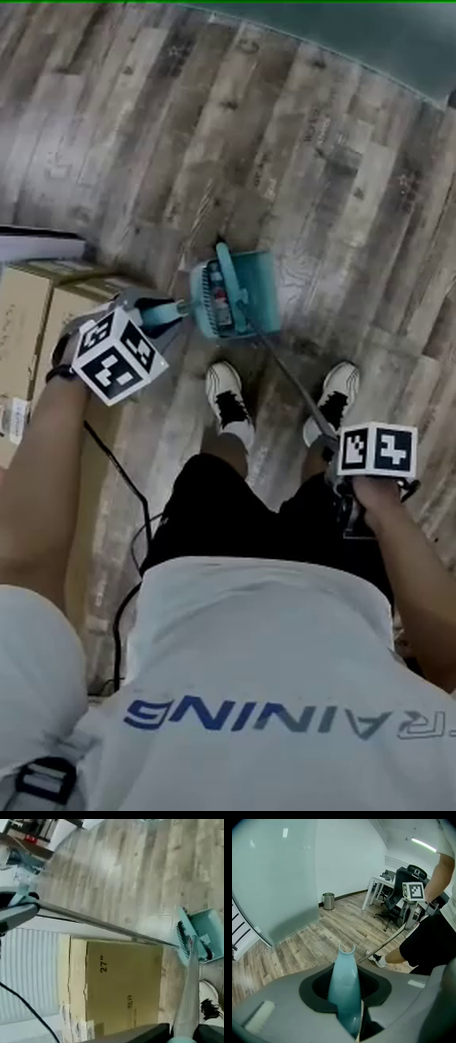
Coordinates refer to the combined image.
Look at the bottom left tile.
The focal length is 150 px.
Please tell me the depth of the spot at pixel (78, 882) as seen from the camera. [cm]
178.7 cm.
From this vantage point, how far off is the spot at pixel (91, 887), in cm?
152.6 cm.
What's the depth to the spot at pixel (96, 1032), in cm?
54.9 cm.
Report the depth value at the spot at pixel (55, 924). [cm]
75.1 cm.
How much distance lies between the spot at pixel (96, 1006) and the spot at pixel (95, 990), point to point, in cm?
6.4 cm.
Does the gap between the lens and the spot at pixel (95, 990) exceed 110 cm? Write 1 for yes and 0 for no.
0
